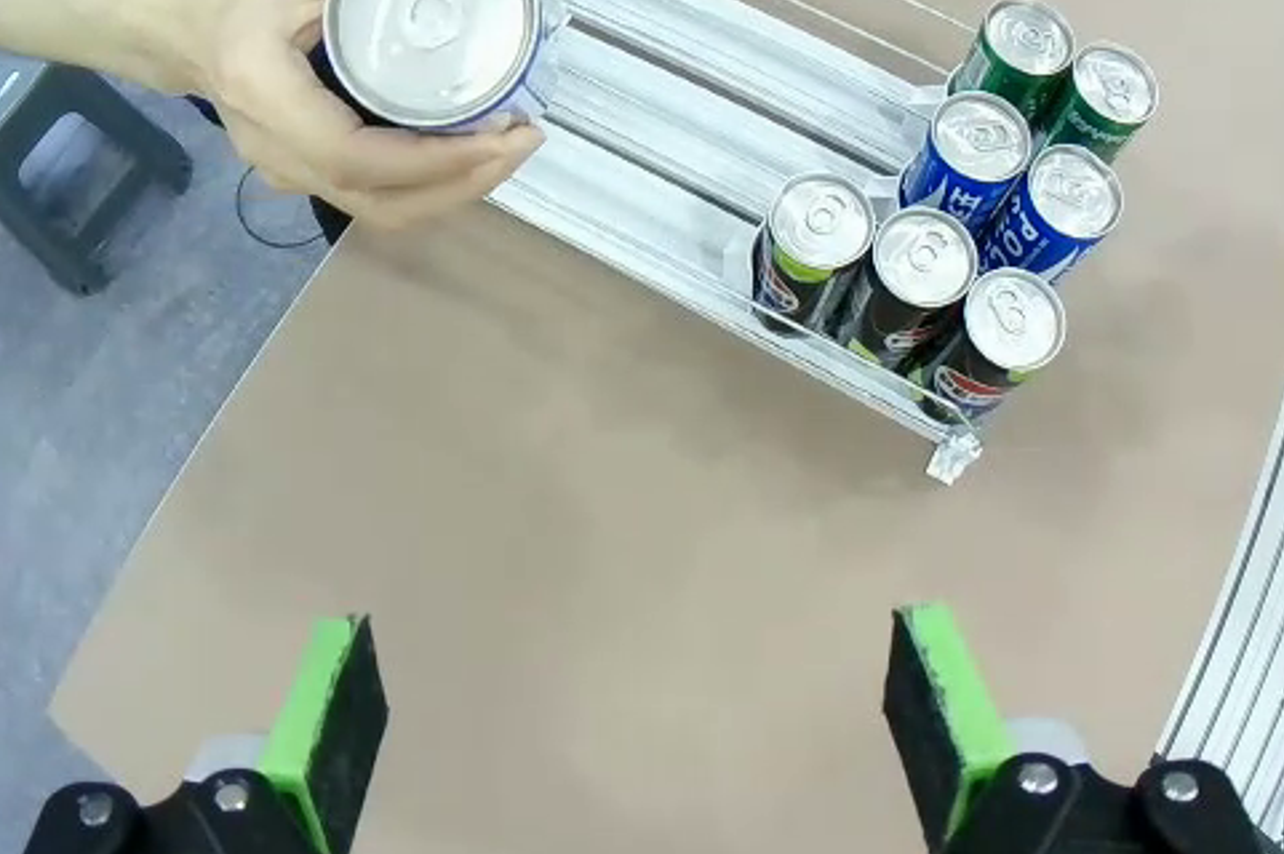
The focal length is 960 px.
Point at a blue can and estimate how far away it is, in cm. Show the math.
Location: (973, 156)
Edges: (927, 139), (1013, 184)
Apparent size = √((1013 - 927)² + (184 - 139)²) = 97 px
Physical size ≈ 4.7 cm
Distance = focal length × physical size / apparent size = 960 × 4.7 / 97 = 46.5 cm
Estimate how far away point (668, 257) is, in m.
0.57
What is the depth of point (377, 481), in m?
0.54
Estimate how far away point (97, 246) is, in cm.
153.6
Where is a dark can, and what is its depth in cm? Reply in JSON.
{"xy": [914, 281], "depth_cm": 43.9}
